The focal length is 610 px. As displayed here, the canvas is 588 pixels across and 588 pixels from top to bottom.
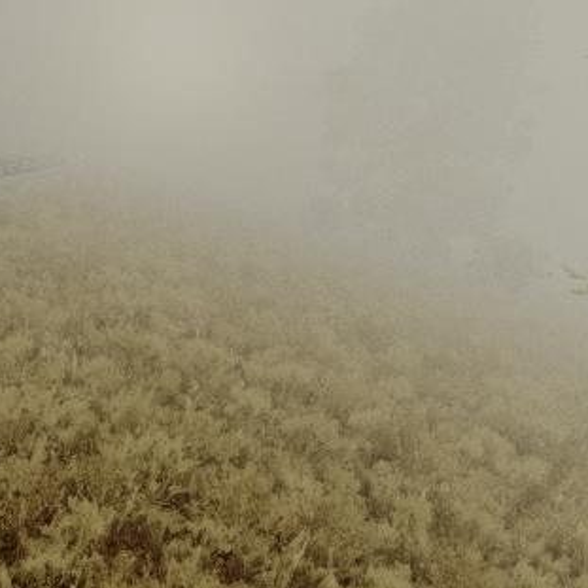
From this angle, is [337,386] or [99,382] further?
[337,386]

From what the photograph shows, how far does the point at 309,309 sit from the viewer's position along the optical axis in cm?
1424

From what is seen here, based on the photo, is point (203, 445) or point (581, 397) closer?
point (203, 445)

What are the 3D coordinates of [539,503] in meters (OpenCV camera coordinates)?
(3.00, 2.62, 7.55)

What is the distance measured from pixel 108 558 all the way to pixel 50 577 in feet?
2.16

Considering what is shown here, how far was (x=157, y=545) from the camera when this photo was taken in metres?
4.49

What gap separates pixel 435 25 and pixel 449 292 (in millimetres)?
23567

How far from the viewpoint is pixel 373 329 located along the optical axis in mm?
13069

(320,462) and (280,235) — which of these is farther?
(280,235)

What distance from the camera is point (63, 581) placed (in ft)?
12.5

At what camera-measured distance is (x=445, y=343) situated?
1448 centimetres

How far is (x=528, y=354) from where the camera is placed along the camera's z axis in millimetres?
16227

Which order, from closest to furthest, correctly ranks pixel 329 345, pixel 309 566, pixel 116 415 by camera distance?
pixel 309 566
pixel 116 415
pixel 329 345

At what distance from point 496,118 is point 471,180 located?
448cm

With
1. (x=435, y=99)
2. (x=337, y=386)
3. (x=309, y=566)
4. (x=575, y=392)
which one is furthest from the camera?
(x=435, y=99)

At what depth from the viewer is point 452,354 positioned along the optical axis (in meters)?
12.8

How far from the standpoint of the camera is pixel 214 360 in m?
8.93

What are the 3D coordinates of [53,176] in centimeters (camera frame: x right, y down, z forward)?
(-1254, -597, 3105)

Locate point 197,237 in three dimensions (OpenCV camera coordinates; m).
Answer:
(-3.35, -1.85, 20.59)

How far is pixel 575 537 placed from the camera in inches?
231
